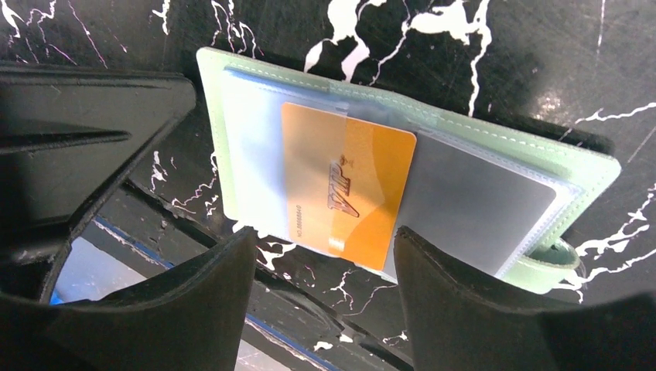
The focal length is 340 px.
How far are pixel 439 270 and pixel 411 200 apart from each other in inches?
2.01

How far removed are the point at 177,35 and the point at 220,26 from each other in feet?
0.080

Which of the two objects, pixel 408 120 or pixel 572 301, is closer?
pixel 408 120

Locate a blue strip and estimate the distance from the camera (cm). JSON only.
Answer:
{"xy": [283, 338], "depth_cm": 31.1}

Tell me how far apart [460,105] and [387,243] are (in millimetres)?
74

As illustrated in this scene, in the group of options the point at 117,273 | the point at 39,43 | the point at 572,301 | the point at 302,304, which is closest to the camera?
the point at 572,301

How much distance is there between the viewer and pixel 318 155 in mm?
144

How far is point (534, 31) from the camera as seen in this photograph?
9.7cm

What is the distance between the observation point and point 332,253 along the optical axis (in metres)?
0.184

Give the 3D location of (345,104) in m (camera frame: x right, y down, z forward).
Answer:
(0.006, -0.032, 0.127)

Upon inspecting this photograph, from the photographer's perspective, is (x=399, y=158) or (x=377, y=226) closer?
(x=399, y=158)

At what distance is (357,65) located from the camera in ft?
0.406

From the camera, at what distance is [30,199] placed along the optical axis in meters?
0.114

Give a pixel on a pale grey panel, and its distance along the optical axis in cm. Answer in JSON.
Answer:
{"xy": [480, 194], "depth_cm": 12.7}

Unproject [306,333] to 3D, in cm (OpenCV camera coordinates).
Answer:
(-1.9, 12.5, 28.9)

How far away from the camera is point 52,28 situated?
17.0 centimetres

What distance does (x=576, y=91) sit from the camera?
10.3 cm

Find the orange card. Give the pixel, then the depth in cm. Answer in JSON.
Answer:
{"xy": [343, 185], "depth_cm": 15.0}

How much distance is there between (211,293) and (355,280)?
13.1 centimetres

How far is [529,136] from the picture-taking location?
4.41 inches

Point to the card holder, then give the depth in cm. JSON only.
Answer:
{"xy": [596, 166], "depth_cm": 10.9}
